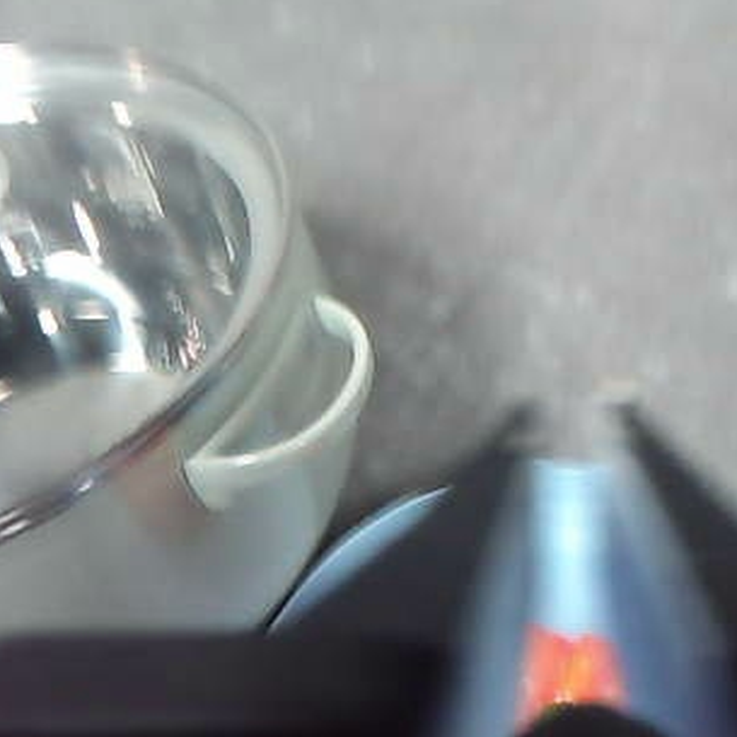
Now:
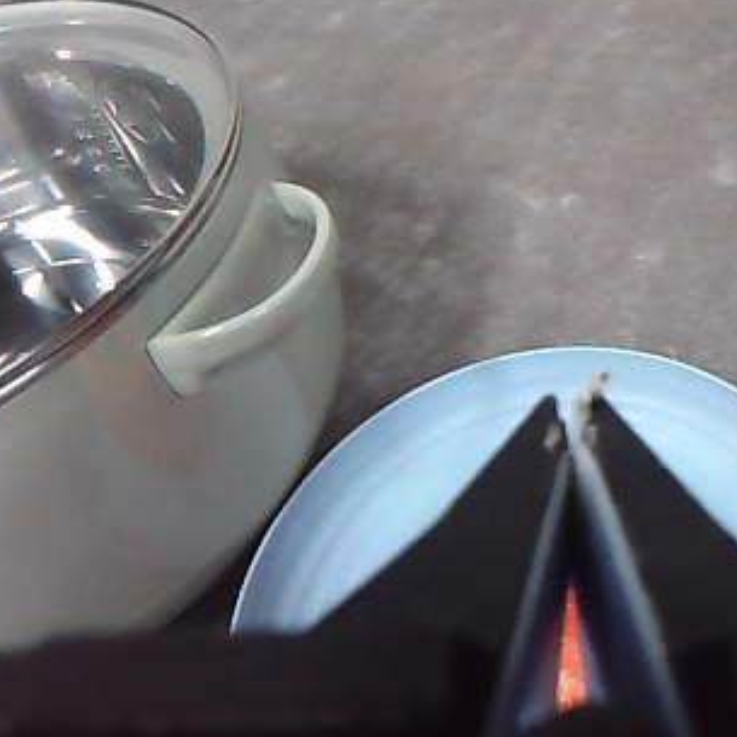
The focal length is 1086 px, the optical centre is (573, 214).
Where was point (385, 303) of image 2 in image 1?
[395, 385]
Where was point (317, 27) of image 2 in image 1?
[348, 69]
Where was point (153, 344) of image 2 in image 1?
[191, 464]
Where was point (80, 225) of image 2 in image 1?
[110, 276]
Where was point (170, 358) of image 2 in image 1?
[206, 479]
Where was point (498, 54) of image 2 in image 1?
[525, 125]
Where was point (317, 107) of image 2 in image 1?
[342, 158]
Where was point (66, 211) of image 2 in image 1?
[97, 260]
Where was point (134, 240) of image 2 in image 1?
[158, 298]
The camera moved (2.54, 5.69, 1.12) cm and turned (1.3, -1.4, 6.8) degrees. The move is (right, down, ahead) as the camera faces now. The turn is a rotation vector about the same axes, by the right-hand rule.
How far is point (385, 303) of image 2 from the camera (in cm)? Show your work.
Match in image 1: (395, 385)
Lens distortion: small
Without the rotation = (395, 385) rotated by (-1.3, 1.4, -6.8) degrees = (444, 428)
Disparity in y = 428 - 303 = 125 px
Pixels from centre = 428 - 214 = 214 px
Depth = (focal length × move down - pixels from centre × move ahead) / disparity = (1086 × 5.69 - 214 × 1.12) / 125 = (6179.34 - 239.68) / 125 = 5939.66 / 125 = 47.5 cm
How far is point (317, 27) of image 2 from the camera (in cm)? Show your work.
Match in image 1: (348, 69)
Lens distortion: small
Without the rotation = (348, 69) rotated by (-1.3, 1.4, -6.8) degrees = (362, 120)
Disparity in y = 120 - 27 = 93 px
Pixels from centre = 120 - 214 = -94 px
Depth = (focal length × move down - pixels from centre × move ahead) / disparity = (1086 × 5.69 - (-94) × 1.12) / 93 = (6179.34 - (-105.28)) / 93 = 6284.62 / 93 = 67.6 cm
